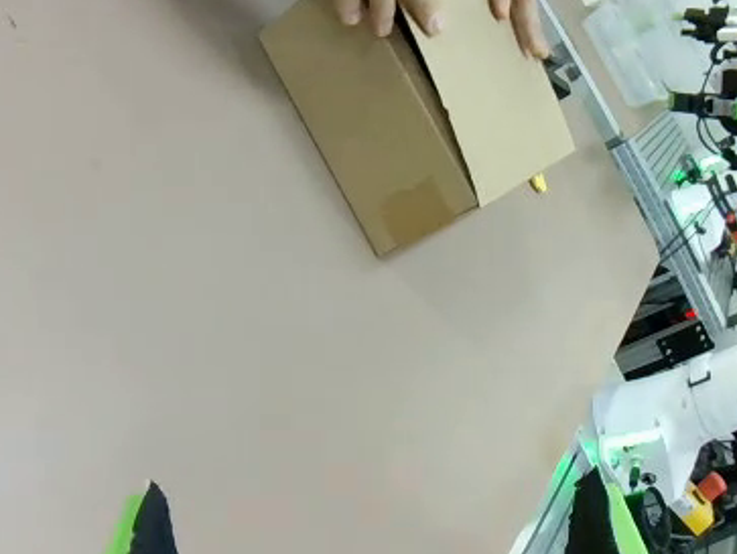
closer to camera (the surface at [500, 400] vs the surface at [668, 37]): the surface at [500, 400]
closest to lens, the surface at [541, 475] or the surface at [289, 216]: the surface at [289, 216]
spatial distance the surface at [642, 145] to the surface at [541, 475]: 162.2 cm
